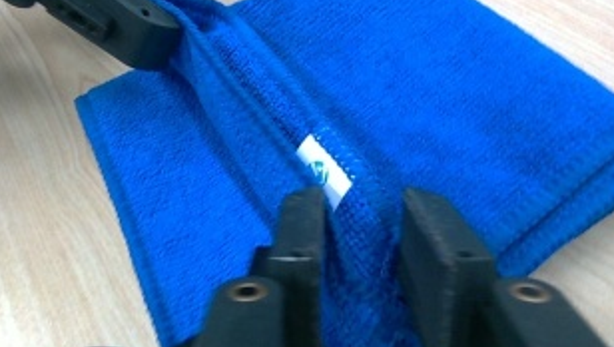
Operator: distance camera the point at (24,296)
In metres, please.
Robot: approximately 0.149 meters
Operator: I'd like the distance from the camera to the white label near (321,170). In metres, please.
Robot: approximately 0.102 meters
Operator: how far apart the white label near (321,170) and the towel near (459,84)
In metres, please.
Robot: approximately 0.068 meters
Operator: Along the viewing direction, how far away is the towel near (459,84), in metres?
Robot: approximately 0.142 meters
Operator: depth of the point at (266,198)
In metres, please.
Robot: approximately 0.116 meters
